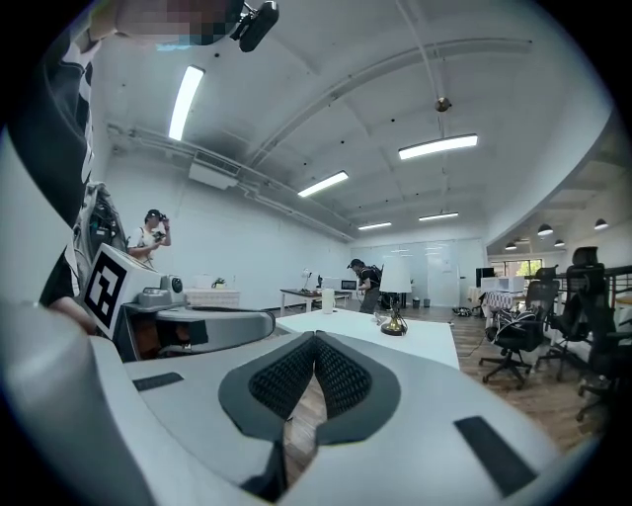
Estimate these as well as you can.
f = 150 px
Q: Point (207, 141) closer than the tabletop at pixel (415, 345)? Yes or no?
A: no
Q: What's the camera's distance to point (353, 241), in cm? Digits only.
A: 656.0
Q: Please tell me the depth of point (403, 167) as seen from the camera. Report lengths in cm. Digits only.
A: 301.6
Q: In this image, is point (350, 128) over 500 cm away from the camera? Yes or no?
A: no
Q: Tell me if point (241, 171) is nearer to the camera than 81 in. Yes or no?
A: no
